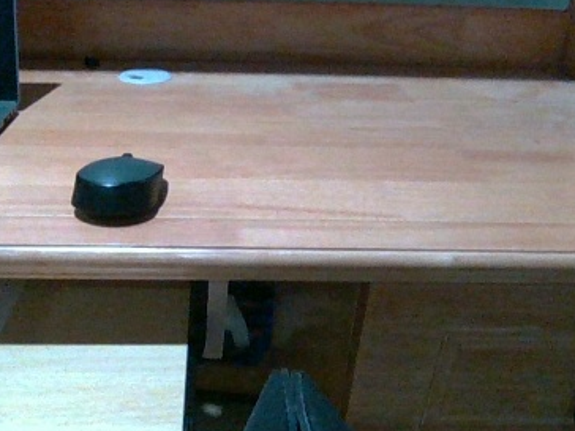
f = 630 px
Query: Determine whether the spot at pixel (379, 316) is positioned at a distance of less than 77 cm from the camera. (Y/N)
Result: Y
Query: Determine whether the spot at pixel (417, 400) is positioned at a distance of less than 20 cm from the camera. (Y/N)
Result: N
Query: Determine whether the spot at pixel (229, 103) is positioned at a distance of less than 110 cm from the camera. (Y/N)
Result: Y
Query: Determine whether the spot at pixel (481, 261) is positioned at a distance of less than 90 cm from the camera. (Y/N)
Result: Y
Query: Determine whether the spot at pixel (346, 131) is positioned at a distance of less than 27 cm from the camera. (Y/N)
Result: N
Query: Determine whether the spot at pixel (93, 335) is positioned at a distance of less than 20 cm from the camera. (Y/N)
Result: N
